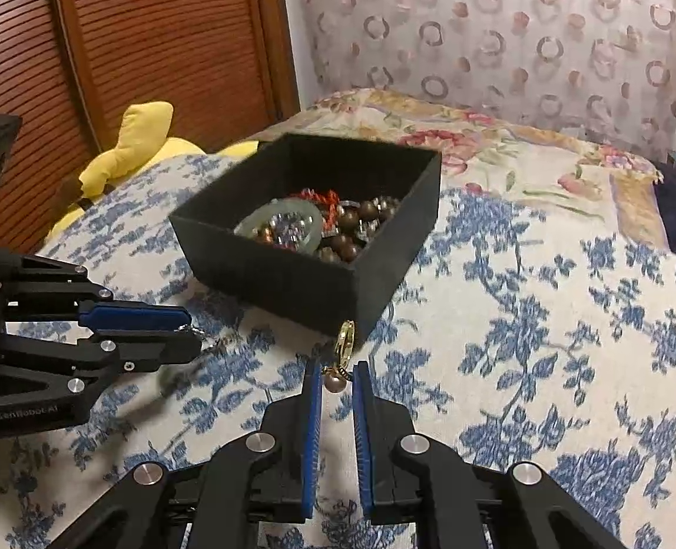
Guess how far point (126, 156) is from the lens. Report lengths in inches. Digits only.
22.7

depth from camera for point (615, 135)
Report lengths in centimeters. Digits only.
142.0

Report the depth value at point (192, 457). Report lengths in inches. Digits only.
5.8

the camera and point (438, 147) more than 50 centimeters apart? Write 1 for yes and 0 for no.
1

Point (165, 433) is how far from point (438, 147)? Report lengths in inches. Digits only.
41.5

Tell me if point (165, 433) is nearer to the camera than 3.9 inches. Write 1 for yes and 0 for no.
0

